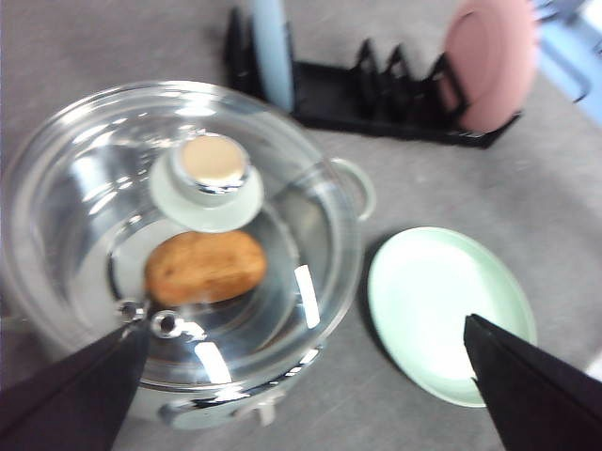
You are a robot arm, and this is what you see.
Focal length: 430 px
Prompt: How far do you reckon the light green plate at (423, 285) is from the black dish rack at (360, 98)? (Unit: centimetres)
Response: 29.2 cm

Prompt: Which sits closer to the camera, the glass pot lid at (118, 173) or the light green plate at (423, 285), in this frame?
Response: the glass pot lid

